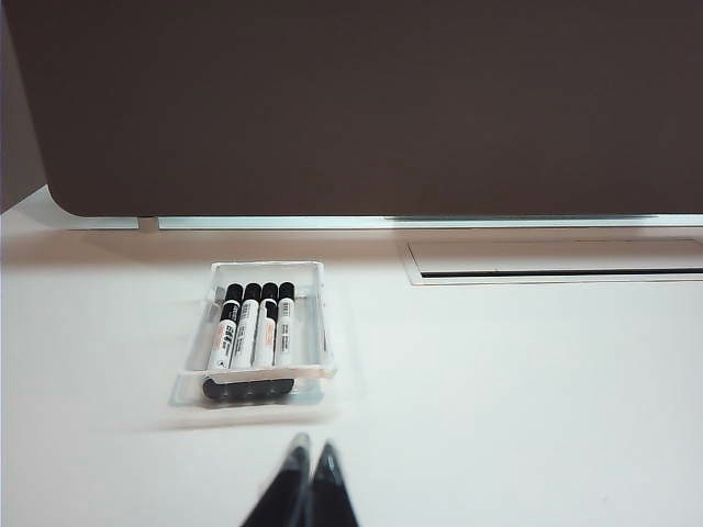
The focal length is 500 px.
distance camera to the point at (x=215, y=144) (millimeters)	560
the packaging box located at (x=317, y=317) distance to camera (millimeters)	420
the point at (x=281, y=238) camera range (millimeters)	609
